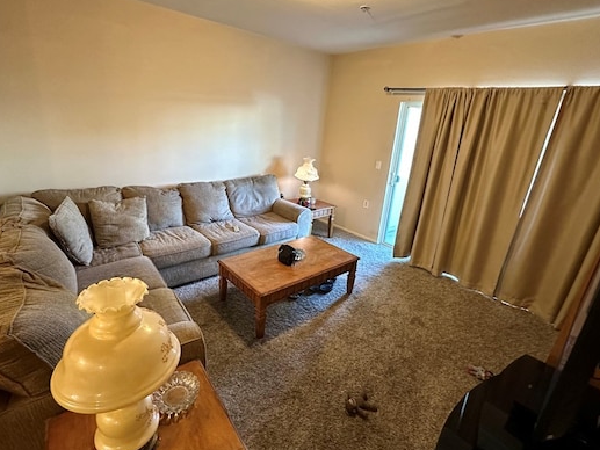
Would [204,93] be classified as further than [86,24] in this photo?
Yes

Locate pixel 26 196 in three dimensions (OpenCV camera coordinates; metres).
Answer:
(-2.30, -0.24, 2.45)

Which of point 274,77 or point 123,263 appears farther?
point 274,77

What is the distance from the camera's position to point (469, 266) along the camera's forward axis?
3140 mm

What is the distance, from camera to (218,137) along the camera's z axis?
356 centimetres

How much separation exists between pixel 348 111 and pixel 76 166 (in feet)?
10.8

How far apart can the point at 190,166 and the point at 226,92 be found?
97 cm

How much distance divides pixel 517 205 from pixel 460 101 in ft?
3.75

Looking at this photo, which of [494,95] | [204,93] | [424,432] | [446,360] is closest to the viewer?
[424,432]

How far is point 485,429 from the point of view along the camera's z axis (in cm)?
127

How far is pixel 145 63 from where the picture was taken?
2.84m

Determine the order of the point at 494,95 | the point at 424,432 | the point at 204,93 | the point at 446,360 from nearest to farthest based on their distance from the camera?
the point at 424,432 → the point at 446,360 → the point at 494,95 → the point at 204,93

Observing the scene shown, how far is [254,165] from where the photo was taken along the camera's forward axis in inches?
158

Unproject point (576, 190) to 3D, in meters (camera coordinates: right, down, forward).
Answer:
(2.23, -0.29, 2.49)

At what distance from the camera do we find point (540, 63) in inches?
101

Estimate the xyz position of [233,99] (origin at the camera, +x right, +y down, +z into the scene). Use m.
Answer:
(-0.80, -1.52, 3.53)

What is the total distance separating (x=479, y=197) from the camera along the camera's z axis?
302 cm

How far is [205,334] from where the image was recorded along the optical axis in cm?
228

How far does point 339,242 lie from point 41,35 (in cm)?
364

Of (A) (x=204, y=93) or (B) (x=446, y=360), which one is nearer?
(B) (x=446, y=360)

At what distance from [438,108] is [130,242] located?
3.31 m

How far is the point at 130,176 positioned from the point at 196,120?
94cm

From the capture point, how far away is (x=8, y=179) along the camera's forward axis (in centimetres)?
244
